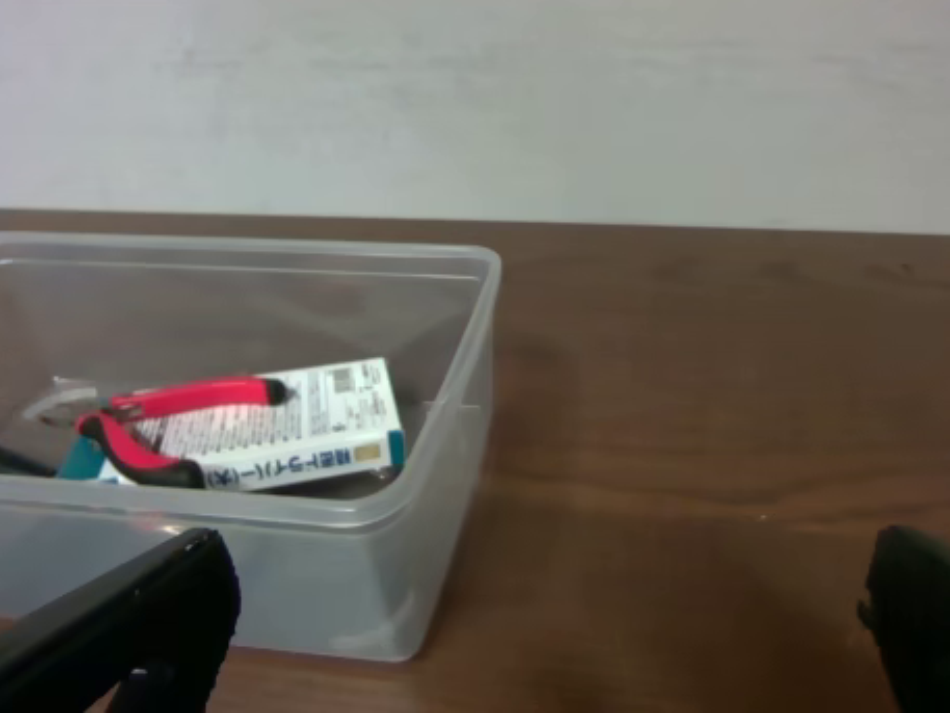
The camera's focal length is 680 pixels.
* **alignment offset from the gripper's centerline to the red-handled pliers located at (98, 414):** Left 8.1 in, then down 3.6 in
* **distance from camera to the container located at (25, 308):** 15.6 in
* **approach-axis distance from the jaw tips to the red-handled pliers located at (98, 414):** 7.6 in
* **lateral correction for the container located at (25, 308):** Left
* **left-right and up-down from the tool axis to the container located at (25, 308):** Left 12.0 in, then down 3.1 in
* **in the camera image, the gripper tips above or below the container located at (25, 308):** Below
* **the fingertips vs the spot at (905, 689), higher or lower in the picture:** Higher
